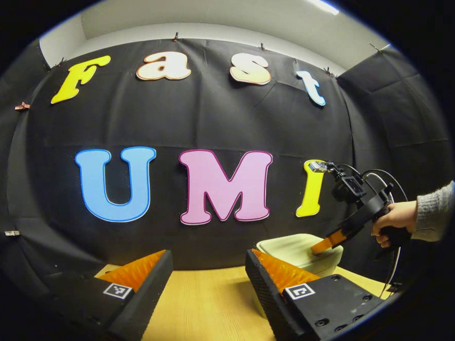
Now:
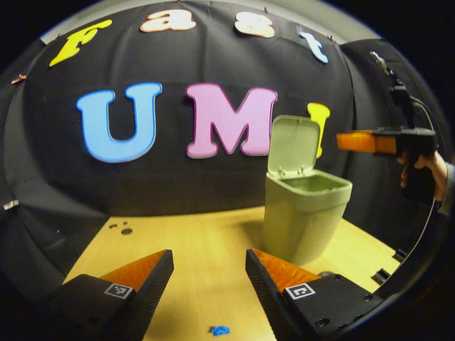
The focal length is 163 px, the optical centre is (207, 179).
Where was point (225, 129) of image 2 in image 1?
[219, 198]
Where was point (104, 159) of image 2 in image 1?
[101, 217]
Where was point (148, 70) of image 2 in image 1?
[143, 129]
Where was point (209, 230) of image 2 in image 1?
[203, 286]
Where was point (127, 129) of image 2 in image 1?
[123, 193]
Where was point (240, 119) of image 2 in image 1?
[233, 188]
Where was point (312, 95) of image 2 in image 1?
[308, 150]
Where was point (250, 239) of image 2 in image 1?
[242, 295]
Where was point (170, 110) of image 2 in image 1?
[164, 175]
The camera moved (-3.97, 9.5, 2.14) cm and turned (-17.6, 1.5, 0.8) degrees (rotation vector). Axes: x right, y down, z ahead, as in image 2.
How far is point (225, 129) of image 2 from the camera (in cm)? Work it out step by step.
Match in image 1: (219, 198)
Lens distortion: too large to triangulate
Estimated depth ~ 56.7 cm
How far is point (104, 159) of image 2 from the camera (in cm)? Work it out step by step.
Match in image 1: (101, 217)
Lens distortion: too large to triangulate
Estimated depth ~ 52.6 cm
